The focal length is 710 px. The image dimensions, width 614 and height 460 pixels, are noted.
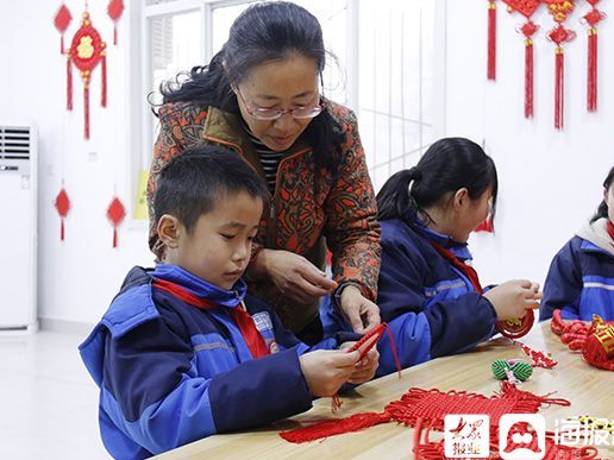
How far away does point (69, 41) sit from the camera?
16.3ft

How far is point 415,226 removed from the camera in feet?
5.18

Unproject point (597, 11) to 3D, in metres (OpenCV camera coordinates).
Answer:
(1.21, -0.91, 2.94)

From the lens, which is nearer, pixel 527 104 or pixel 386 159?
pixel 527 104

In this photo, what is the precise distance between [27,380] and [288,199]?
2773 millimetres

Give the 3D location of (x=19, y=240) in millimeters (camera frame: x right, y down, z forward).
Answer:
(-1991, 74, 4956)

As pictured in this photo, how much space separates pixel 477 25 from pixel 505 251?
1.05 m

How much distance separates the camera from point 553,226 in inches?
122

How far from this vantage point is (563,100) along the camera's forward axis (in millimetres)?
3057

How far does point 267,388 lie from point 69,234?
447cm

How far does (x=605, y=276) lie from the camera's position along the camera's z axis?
186 cm

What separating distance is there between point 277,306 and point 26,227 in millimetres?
4090

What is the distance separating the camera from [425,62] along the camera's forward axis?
352 centimetres

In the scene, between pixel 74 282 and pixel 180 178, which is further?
pixel 74 282

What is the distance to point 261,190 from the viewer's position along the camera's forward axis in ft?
3.72

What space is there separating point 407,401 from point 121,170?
405cm

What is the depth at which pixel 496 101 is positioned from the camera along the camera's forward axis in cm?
323

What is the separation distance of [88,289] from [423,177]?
3794mm

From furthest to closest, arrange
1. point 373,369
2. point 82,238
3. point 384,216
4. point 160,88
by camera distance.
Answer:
point 82,238
point 384,216
point 160,88
point 373,369

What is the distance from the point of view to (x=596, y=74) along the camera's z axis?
9.73 ft

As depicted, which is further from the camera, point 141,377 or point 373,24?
point 373,24

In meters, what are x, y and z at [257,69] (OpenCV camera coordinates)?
(-0.08, -0.25, 1.12)

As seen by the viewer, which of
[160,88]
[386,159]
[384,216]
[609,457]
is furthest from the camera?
[386,159]
